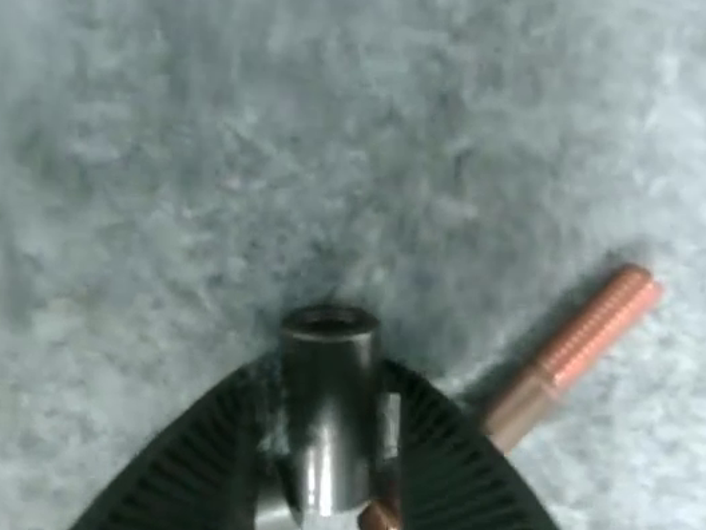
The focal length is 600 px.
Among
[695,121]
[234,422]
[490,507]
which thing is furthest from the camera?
[695,121]

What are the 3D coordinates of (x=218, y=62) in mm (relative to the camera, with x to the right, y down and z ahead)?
(-27, -40, 121)

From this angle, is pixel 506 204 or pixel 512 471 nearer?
pixel 512 471

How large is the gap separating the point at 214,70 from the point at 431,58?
0.044 metres

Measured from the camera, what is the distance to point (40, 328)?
13.5 centimetres

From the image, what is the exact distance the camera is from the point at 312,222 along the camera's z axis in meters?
0.131

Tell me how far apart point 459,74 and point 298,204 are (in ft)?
0.141

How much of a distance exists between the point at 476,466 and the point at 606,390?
57 millimetres

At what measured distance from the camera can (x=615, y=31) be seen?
0.123 meters

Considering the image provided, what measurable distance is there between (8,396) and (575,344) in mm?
127

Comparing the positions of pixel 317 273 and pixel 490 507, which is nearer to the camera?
pixel 490 507

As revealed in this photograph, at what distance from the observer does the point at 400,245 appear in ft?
0.438

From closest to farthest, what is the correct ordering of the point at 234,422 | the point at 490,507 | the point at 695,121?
the point at 490,507
the point at 234,422
the point at 695,121

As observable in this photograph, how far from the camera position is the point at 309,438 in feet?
0.376

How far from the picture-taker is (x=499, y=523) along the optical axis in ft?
0.274

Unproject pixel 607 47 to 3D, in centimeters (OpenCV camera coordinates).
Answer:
(5.2, -4.5, 12.3)

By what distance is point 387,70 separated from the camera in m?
0.123

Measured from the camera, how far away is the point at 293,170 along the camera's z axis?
0.419 ft

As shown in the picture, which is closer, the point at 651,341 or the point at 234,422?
the point at 234,422

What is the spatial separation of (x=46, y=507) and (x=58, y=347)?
42 millimetres

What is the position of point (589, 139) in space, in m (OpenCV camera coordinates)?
(0.050, -0.027, 0.128)

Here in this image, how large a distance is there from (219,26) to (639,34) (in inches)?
3.34

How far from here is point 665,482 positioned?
14.3 centimetres
